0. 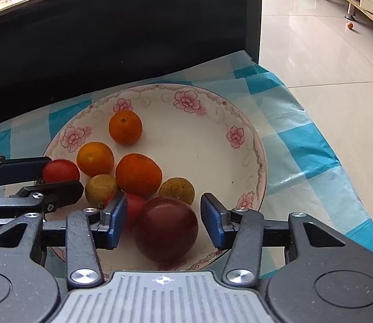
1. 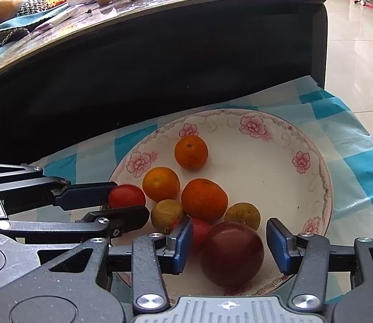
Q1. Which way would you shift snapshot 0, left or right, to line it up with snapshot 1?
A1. right

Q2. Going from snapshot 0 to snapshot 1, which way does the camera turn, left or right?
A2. left

